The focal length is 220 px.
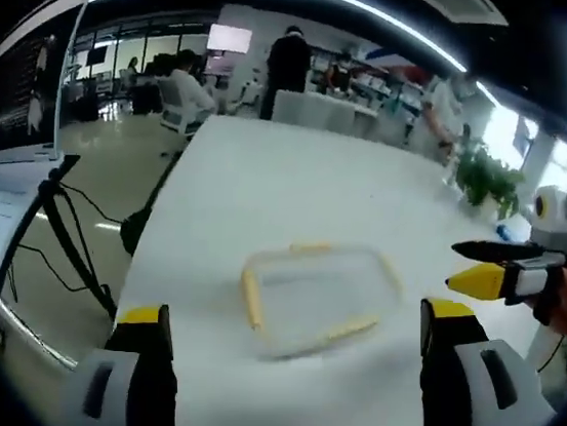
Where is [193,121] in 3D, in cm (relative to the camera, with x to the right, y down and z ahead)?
(-83.3, -81.8, 173.6)

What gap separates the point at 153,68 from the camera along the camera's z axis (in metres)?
2.85

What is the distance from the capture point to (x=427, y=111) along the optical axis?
3.902 feet

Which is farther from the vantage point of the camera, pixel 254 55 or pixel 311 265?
pixel 254 55

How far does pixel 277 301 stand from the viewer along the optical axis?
0.887 ft

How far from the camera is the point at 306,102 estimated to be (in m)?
0.97

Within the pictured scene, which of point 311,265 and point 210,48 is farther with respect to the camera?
point 210,48

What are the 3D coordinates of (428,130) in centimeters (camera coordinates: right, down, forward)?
(103.9, -58.7, 123.4)

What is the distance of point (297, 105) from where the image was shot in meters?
0.97

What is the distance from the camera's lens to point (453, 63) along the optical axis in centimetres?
235.2

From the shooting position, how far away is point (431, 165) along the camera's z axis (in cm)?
106.9

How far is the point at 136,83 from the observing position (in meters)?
2.82

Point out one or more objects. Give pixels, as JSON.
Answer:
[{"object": "leafy green plant", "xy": [486, 179]}, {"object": "clear plastic food container", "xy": [315, 295]}]

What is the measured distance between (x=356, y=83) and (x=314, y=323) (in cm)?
452.0

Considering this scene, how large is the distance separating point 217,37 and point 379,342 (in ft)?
9.46

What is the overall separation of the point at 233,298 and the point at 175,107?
75.64 inches

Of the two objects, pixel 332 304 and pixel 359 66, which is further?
pixel 359 66

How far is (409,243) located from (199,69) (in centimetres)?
305.6
